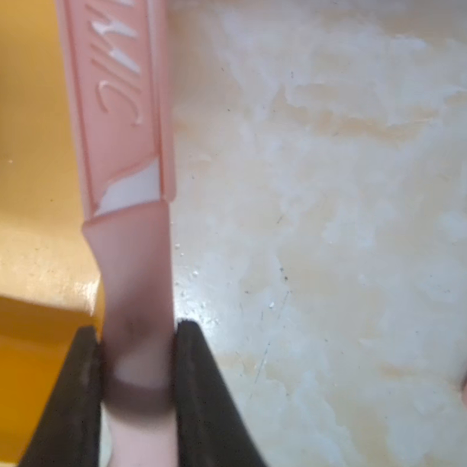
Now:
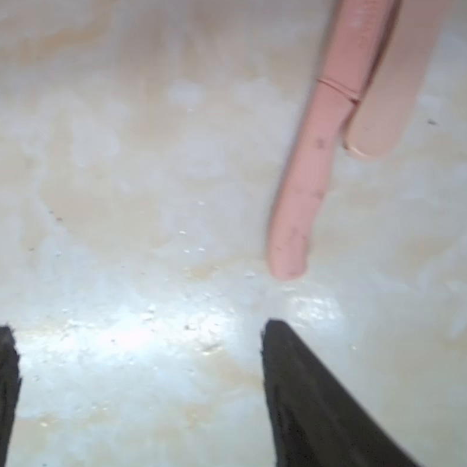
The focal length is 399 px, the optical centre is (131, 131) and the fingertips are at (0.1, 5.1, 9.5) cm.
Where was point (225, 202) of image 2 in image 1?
[445, 327]
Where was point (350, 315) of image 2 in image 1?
out of view
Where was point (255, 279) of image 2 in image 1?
[439, 396]
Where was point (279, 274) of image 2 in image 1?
out of view
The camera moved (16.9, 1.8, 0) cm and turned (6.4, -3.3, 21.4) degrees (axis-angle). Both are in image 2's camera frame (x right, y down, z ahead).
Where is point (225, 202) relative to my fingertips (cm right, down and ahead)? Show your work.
Same point in image 1: (445, 327)
Lens distortion: small
Without the rotation = (445, 327) rotated by (-6.4, 3.3, -21.4) degrees = (565, 247)
Shift in x = 565 − 225 = 340 px
Pixels from centre = 565 − 131 = 434 px
Depth = (focal length × move right − pixels from centre × move ahead) ÷ shift = (399 × 16.9 − 434 × 0) ÷ 340 = (6743.1 − 0) ÷ 340 = 6743.1 ÷ 340 = 19.8 cm
Right of the camera ≈ 4.7 cm
Down from the camera ≈ 3.3 cm
Offset = (right, down, depth) − fingertips = (4.7, 3.3, 19.8) − (0.1, 5.1, 9.5) = (4.6, -1.8, 10.3) cm
Between the fingers? no
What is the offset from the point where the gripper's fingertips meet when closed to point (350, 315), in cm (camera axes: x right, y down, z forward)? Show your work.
Same point in image 1: out of view, so can't triangulate
Depth by eye ≈ 19.7 cm
Right of the camera ≈ 10.9 cm
Down from the camera ≈ 8.5 cm
Offset = (right, down, depth) − fingertips = (10.9, 8.5, 19.7) − (0.1, 5.1, 9.5) = (10.8, 3.4, 10.2) cm
Between the fingers? no
